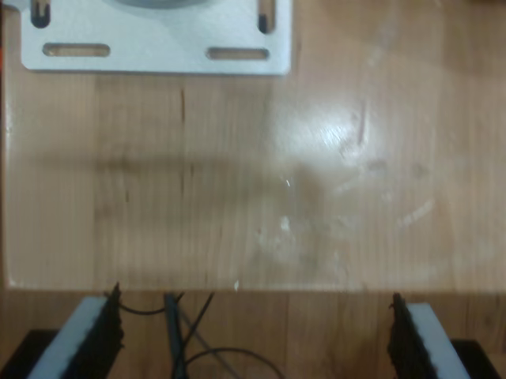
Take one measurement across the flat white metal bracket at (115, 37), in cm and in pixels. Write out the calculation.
True size ≈ 12.6 cm
Opposite edges: (20, 37), (291, 37)
Apparent size = 291 - 20 = 271 px
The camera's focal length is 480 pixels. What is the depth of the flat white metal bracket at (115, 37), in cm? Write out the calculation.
Depth = focal length * true size / apparent size = 480 * 12.6 / 271 = 22.3 cm
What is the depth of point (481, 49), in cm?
24.9
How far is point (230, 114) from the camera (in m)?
0.239
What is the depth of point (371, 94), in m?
0.246
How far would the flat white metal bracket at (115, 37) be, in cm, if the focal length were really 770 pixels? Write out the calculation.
Depth = focal length * true size / apparent size = 770 * 12.6 / 271 = 35.8 cm
